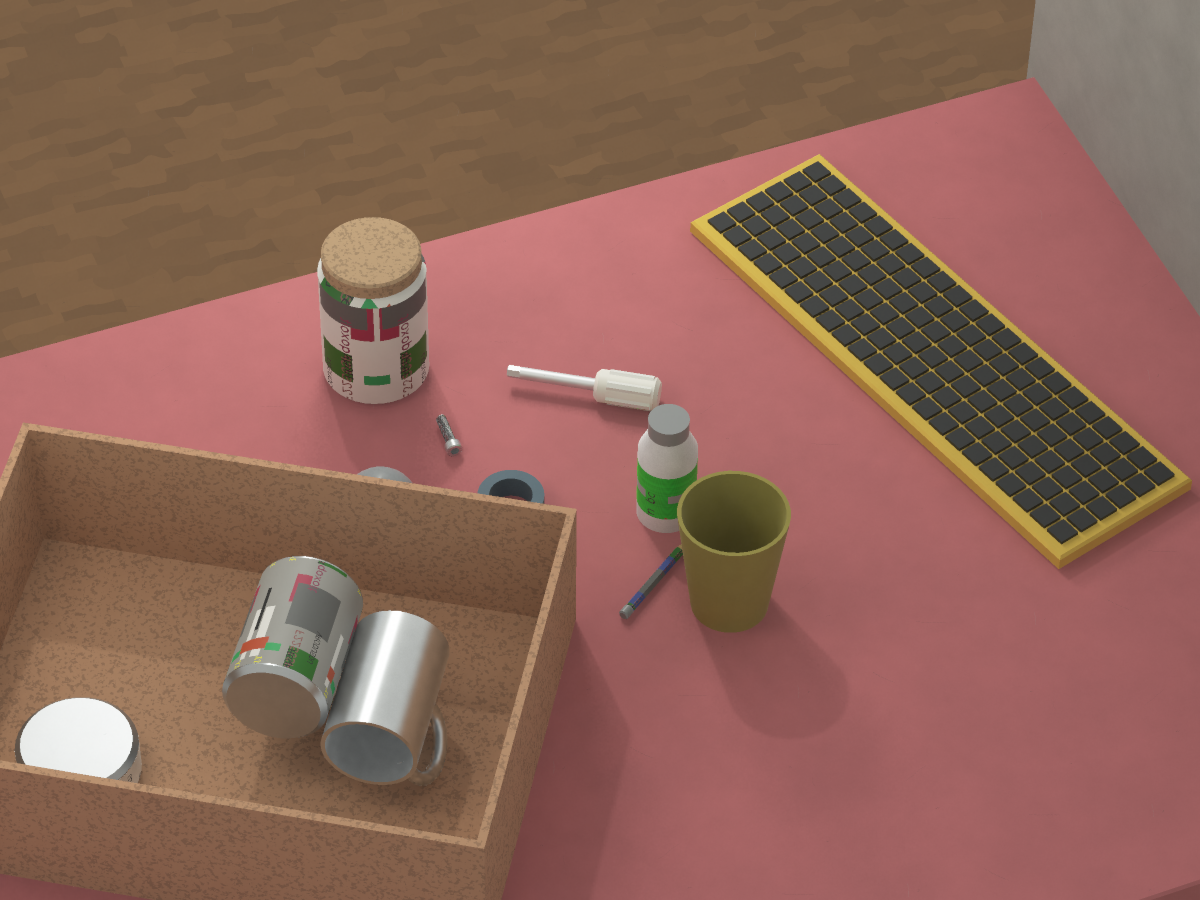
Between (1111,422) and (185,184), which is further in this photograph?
(185,184)

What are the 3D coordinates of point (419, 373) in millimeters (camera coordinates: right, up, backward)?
(-135, 57, -3074)

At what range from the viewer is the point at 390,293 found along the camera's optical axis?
299.4 cm

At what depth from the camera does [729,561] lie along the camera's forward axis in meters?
2.859

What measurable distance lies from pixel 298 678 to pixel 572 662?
24.0 centimetres

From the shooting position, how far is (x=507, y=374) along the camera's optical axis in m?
3.083

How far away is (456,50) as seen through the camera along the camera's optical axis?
14.726 ft

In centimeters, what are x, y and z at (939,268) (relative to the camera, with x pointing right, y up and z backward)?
(26.2, 14.0, -315.9)

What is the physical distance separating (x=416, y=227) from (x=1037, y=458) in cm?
139.7

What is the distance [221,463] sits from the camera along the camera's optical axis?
2.882m

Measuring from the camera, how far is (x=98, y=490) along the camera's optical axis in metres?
2.930

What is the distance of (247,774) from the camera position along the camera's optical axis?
283.9 cm

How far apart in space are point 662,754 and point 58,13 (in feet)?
6.280

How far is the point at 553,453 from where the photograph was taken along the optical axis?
10.000 feet

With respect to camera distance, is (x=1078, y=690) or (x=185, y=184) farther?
(x=185, y=184)

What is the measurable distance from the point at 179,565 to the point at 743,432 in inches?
17.09

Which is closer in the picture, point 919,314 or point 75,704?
point 75,704

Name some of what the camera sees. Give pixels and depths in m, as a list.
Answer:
- pencil [651,583]: 2.954 m
- bolt [449,437]: 3.045 m
